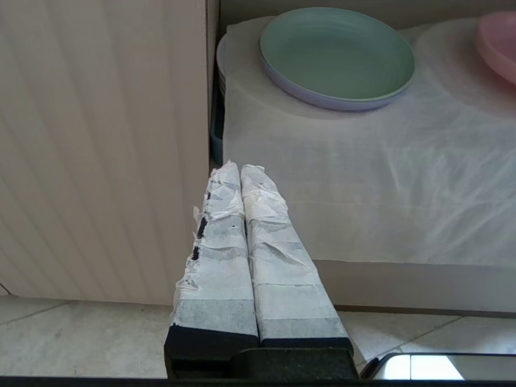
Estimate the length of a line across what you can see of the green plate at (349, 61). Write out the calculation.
True size ~ 18.8 cm
Edges: (259, 39), (410, 77)
Size in pixels = sqrt((410 - 259)**2 + (77 - 39)**2) = 156 px
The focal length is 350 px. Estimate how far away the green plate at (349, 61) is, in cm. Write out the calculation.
Distance = focal length * true size / size in pixels = 350 * 18.8 / 156 = 42.2 cm
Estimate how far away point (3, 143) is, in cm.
36.7
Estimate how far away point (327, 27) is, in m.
0.487
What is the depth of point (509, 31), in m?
0.455
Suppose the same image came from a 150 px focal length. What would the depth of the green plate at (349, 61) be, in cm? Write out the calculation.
Distance = focal length * true size / size in pixels = 150 * 18.8 / 156 = 18.1 cm
